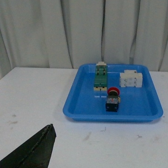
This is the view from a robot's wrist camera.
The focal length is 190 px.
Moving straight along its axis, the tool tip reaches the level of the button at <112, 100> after 35.7 centimeters.
